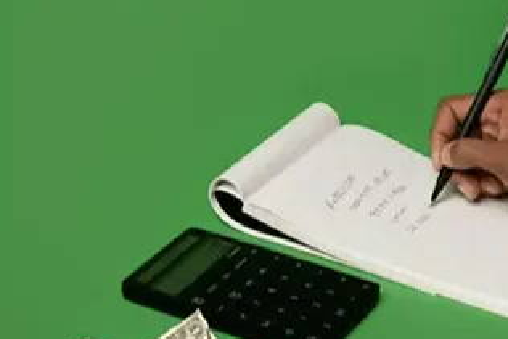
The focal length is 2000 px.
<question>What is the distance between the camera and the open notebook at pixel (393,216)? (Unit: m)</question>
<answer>1.28 m</answer>
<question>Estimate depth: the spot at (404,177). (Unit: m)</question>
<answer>1.33 m</answer>
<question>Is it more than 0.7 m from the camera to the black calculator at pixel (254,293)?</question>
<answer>yes</answer>
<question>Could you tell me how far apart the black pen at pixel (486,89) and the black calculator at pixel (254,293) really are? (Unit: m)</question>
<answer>0.24 m</answer>
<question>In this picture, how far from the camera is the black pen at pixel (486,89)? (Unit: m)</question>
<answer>1.32 m</answer>
